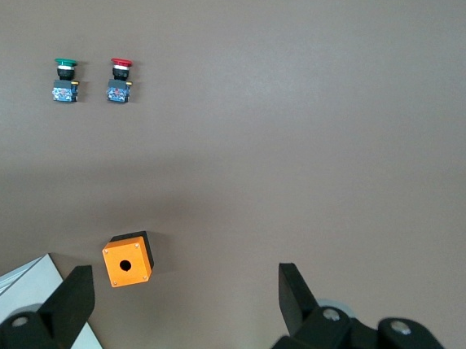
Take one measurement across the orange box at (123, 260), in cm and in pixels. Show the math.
Actual span: about 8.7 cm
Endpoints: (106, 265), (151, 254)
Span in the image = sqrt((151 - 106)^2 + (265 - 254)^2) = 46 px
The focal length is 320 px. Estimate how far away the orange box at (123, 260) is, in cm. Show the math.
Distance = focal length * actual span / span in the image = 320 * 8.7 / 46 = 60.5 cm
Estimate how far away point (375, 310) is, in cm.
65.8
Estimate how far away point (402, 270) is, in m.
0.644
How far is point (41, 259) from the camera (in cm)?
61.9
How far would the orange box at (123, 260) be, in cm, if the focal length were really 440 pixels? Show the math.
Distance = focal length * actual span / span in the image = 440 * 8.7 / 46 = 83.2 cm
